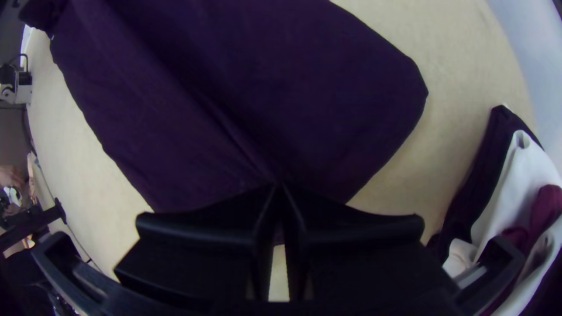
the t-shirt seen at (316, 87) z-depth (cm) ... 12.5
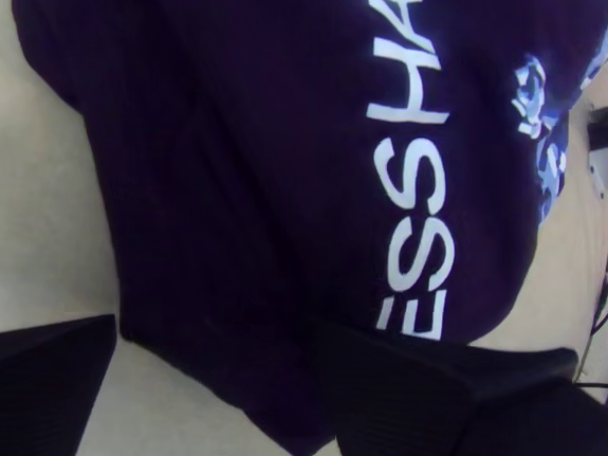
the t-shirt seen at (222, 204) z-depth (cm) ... 9.7
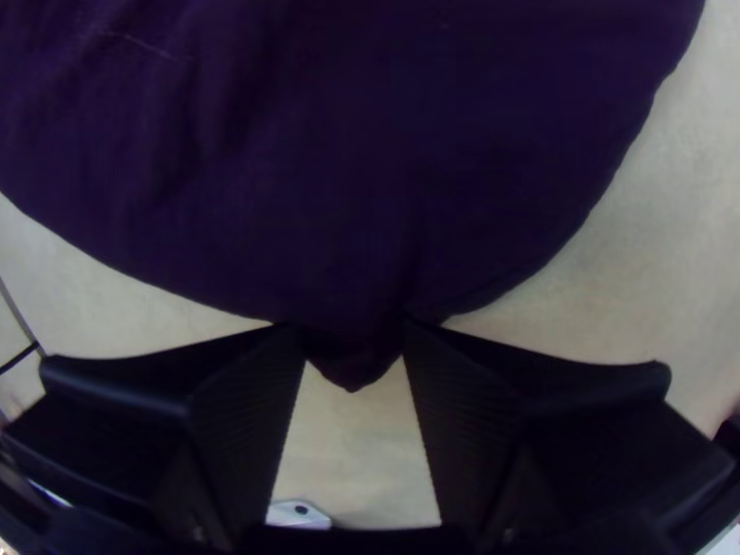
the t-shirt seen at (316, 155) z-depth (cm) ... 9.3
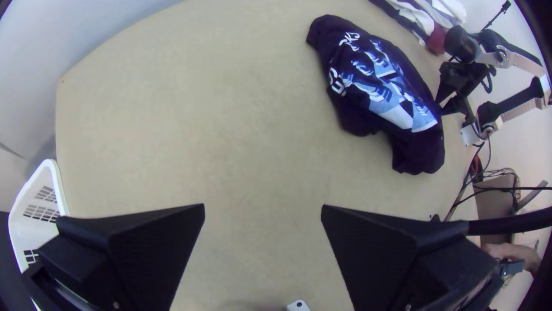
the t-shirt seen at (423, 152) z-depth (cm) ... 22.1
